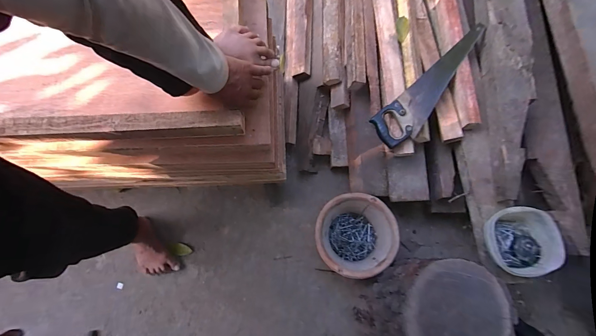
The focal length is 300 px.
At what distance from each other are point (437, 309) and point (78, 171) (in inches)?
37.31

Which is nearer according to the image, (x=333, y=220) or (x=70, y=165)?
(x=70, y=165)

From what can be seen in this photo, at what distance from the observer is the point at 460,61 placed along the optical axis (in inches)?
35.98

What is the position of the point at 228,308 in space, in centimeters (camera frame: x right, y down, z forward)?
(-24.0, 48.4, 104.6)

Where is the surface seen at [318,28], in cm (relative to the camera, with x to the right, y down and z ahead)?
(7.7, -51.9, 112.4)

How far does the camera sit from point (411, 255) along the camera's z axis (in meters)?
1.083

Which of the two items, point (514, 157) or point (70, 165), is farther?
point (514, 157)

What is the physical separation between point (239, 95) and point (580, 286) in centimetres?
132.4

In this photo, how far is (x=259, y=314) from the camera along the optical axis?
104.3 cm

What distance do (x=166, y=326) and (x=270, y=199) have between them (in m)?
0.546

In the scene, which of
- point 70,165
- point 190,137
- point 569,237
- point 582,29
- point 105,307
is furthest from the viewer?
point 105,307

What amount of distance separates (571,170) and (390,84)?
2.024 feet

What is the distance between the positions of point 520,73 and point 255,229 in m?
0.988

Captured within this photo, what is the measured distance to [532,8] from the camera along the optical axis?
1044 millimetres

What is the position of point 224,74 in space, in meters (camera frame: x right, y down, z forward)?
(-0.122, -0.155, 0.503)

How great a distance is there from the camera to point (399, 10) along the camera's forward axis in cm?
104.4

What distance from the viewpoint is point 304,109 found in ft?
3.702

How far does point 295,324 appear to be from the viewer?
1030 millimetres

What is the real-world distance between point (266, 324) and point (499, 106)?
101.1 cm

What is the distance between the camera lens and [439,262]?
75.0cm

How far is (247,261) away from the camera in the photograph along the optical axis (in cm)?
107.9

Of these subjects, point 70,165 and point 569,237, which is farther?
point 569,237

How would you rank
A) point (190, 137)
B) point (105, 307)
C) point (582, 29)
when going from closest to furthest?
point (190, 137) → point (582, 29) → point (105, 307)
